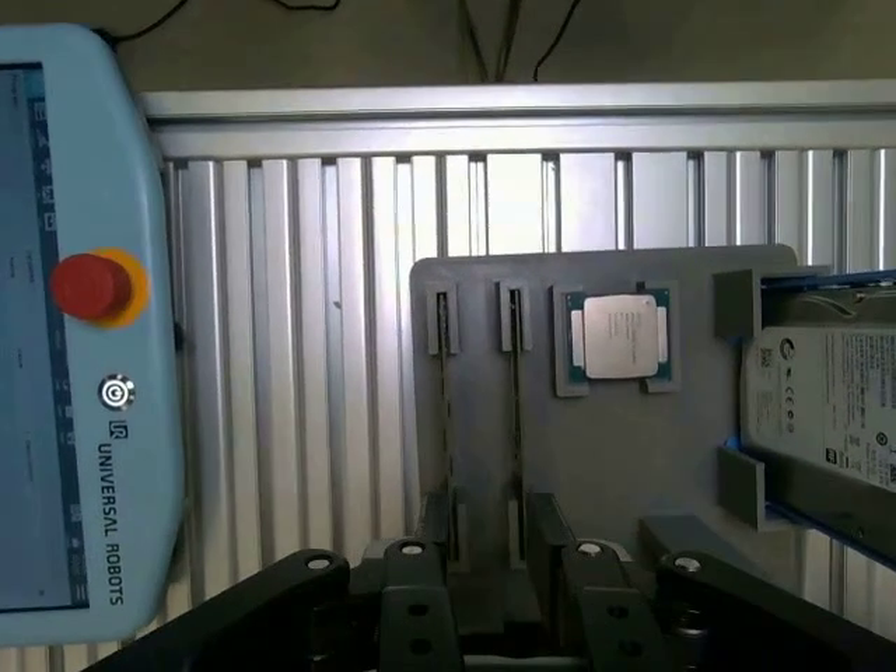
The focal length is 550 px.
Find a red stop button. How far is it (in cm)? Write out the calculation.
Pixel: (88, 283)
Opposite edges: (90, 254), (90, 319)
Size in the image = 319 − 254 = 65 px
Real size ≈ 2.9 cm
Depth = focal length × real size / size in the image = 550 × 2.9 / 65 = 24.5 cm
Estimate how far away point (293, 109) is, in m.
0.296
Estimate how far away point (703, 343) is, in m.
0.294
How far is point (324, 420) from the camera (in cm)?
30.4
